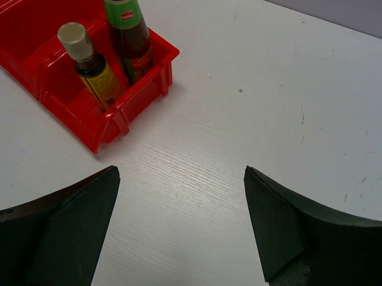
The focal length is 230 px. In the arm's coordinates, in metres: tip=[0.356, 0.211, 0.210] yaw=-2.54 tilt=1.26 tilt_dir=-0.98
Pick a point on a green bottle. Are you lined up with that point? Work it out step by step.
Green bottle: pixel (131, 36)
Spot straight below the gripper: (182, 208)
Gap right in the picture ≈ -0.066 m
Gap up in the picture ≈ 0.186 m
Picture right, in the arm's axes = (cos(yaw), sin(yaw)) = (cos(-2.54), sin(-2.54)) = (-0.824, -0.566)
Picture up, in the arm's axes = (-sin(yaw), cos(yaw)) = (0.566, -0.824)
Move = gap right × picture right + gap up × picture up = -0.066 × (-0.824, -0.566) + 0.186 × (0.566, -0.824) = (0.160, -0.116) m
Goal = tip + move = (0.356, 0.211) + (0.160, -0.116) = (0.516, 0.095) m
Distance to move = √(0.160² + (-0.116)²) = 0.198 m
Lined up (within 0.02 m)? 0.198 ≥ 0.02, so no
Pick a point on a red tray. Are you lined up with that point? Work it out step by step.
Red tray: pixel (140, 98)
Spot straight below the gripper: (182, 208)
Gap right in the picture ≈ -0.064 m
Gap up in the picture ≈ 0.146 m
Picture right, in the arm's axes = (cos(yaw), sin(yaw)) = (cos(-2.54), sin(-2.54)) = (-0.824, -0.566)
Picture up, in the arm's axes = (-sin(yaw), cos(yaw)) = (0.566, -0.824)
Move = gap right × picture right + gap up × picture up = -0.064 × (-0.824, -0.566) + 0.146 × (0.566, -0.824) = (0.135, -0.084) m
Goal = tip + move = (0.356, 0.211) + (0.135, -0.084) = (0.491, 0.127) m
Distance to move = √(0.135² + (-0.084)²) = 0.159 m
Lined up (within 0.02 m)? 0.159 ≥ 0.02, so no
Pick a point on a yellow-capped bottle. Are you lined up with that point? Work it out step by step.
Yellow-capped bottle: pixel (95, 71)
Spot straight below the gripper: (182, 208)
Gap right in the picture ≈ -0.106 m
Gap up in the picture ≈ 0.143 m
Picture right, in the arm's axes = (cos(yaw), sin(yaw)) = (cos(-2.54), sin(-2.54)) = (-0.824, -0.566)
Picture up, in the arm's axes = (-sin(yaw), cos(yaw)) = (0.566, -0.824)
Move = gap right × picture right + gap up × picture up = -0.106 × (-0.824, -0.566) + 0.143 × (0.566, -0.824) = (0.168, -0.058) m
Goal = tip + move = (0.356, 0.211) + (0.168, -0.058) = (0.524, 0.153) m
Distance to move = √(0.168² + (-0.058)²) = 0.178 m
Lined up (within 0.02 m)? 0.178 ≥ 0.02, so no
